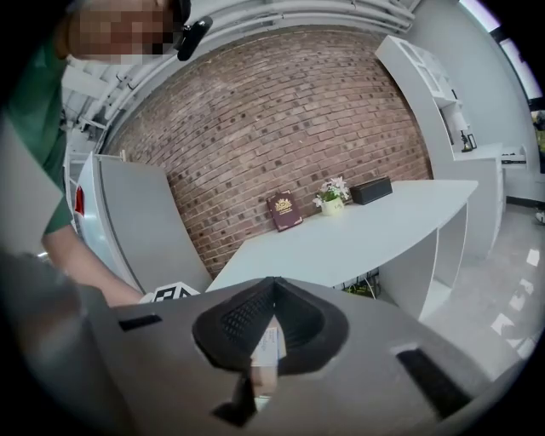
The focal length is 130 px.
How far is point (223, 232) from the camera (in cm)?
90.2
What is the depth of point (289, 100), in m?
0.715
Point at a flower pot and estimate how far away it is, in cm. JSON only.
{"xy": [332, 208], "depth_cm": 65.8}
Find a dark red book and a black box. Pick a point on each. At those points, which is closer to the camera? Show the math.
Dark red book: pixel (283, 206), depth ≈ 76.3 cm
Black box: pixel (366, 192), depth ≈ 57.6 cm
Depths: 57.6 < 76.3
Closer: black box
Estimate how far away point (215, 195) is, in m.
0.859
